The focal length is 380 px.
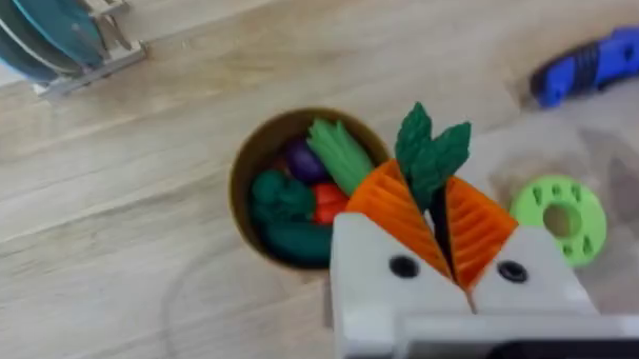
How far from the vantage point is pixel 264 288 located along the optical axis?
392 millimetres

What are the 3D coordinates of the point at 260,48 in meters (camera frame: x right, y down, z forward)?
(-0.075, -0.166, 0.491)

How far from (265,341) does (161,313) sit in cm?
11.0

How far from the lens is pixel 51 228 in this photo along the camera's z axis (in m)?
0.422

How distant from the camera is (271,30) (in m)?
0.500

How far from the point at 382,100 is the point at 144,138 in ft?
0.939

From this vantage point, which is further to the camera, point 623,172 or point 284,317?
point 623,172

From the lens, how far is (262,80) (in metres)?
0.475

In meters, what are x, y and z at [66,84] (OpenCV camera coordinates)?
(-0.308, -0.115, 0.469)

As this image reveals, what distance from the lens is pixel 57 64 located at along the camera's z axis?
396 millimetres

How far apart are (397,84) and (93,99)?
0.373 meters

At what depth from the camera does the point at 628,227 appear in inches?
15.85

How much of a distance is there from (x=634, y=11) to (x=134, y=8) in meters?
0.653

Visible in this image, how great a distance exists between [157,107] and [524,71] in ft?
1.476

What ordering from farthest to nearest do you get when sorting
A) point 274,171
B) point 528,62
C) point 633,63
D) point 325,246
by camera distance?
point 528,62 → point 633,63 → point 274,171 → point 325,246

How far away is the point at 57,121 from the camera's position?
465 mm

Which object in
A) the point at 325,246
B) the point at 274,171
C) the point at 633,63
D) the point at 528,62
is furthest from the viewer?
the point at 528,62

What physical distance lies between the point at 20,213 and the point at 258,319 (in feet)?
0.971

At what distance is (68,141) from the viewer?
0.457 meters

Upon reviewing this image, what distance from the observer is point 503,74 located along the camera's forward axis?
1.532 ft

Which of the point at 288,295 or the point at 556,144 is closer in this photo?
the point at 288,295

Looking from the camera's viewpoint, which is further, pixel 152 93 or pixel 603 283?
pixel 152 93

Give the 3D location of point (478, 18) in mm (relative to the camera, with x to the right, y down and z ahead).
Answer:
(205, -207, 495)
